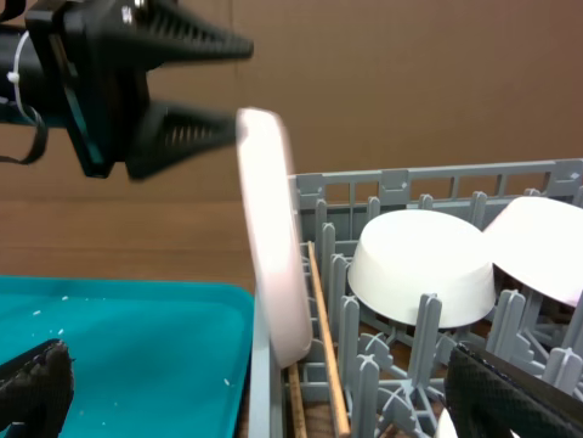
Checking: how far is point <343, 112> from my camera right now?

Estimated at 56.4 cm.

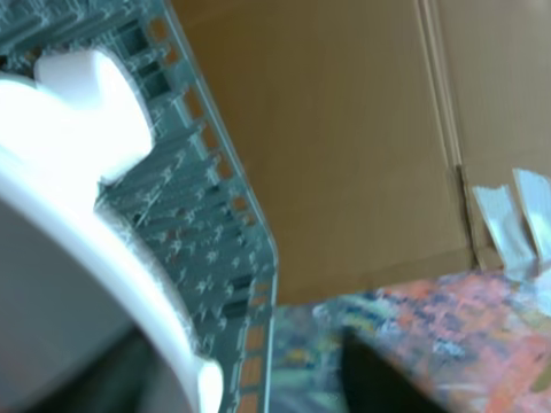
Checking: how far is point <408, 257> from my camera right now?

Estimated at 75.4 cm.

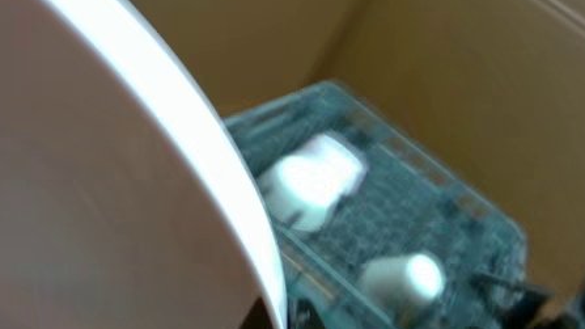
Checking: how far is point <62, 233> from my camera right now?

Estimated at 12.2 cm.

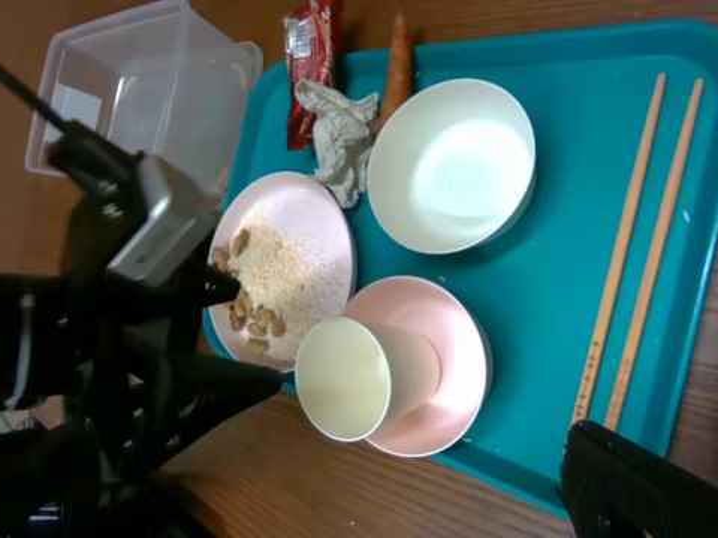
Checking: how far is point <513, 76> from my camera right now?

Estimated at 35.6 cm.

